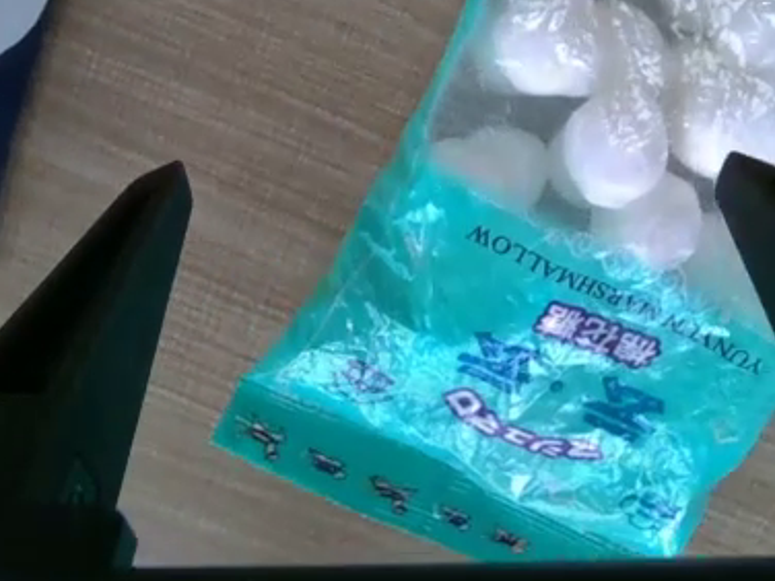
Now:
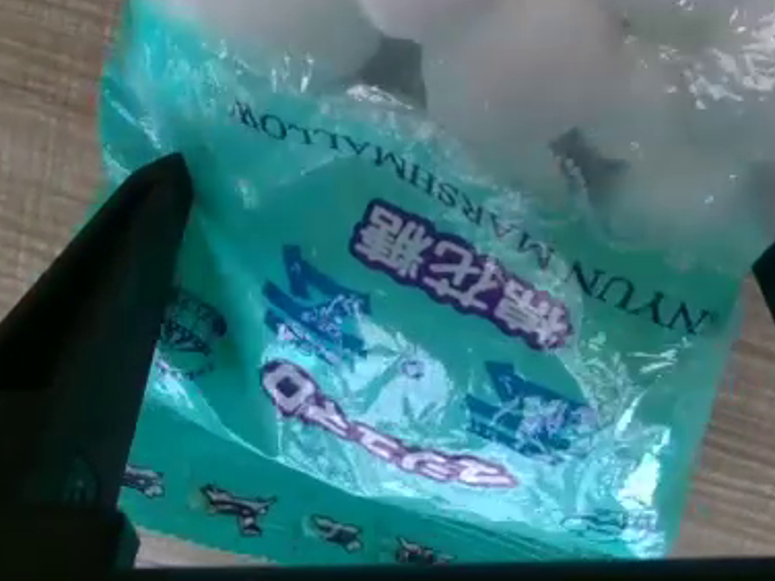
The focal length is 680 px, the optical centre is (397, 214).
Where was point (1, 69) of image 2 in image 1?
[277, 195]
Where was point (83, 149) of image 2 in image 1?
[320, 251]
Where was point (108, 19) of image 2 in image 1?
[354, 174]
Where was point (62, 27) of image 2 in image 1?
[323, 175]
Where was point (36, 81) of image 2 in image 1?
[298, 205]
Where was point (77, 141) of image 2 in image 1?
[317, 245]
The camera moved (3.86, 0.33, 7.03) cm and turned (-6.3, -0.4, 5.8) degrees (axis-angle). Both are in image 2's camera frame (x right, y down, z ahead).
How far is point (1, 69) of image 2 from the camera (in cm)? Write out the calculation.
In image 1: (277, 195)
Lens distortion: small
Without the rotation = (277, 195) rotated by (6.3, 0.4, -5.8) degrees = (276, 132)
Shift in x = 276 − 1 = 275 px
Pixels from centre = 276 − 397 = -121 px
Depth = (focal length × move right − pixels from centre × move ahead) ÷ shift = (680 × 3.86 − (-121) × 7.03) ÷ 275 = (2624.8 − (-850.63)) ÷ 275 = 3475.43 ÷ 275 = 12.6 cm
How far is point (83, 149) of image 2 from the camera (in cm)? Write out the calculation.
In image 1: (320, 251)
Lens distortion: small
Without the rotation = (320, 251) rotated by (6.3, 0.4, -5.8) degrees = (325, 184)
Shift in x = 325 − 83 = 242 px
Pixels from centre = 325 − 397 = -72 px
Depth = (focal length × move right − pixels from centre × move ahead) ÷ shift = (680 × 3.86 − (-72) × 7.03) ÷ 242 = (2624.8 − (-506.16)) ÷ 242 = 3130.96 ÷ 242 = 12.9 cm
